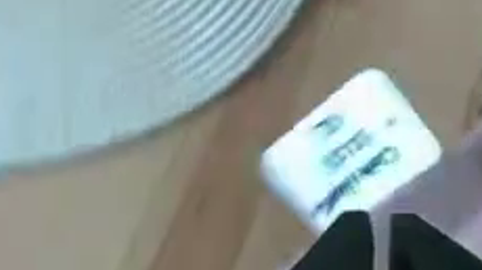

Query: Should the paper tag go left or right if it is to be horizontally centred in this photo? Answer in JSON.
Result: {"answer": "left"}
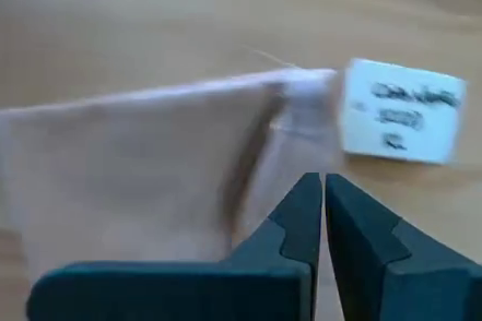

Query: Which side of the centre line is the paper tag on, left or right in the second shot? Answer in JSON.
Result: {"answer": "right"}
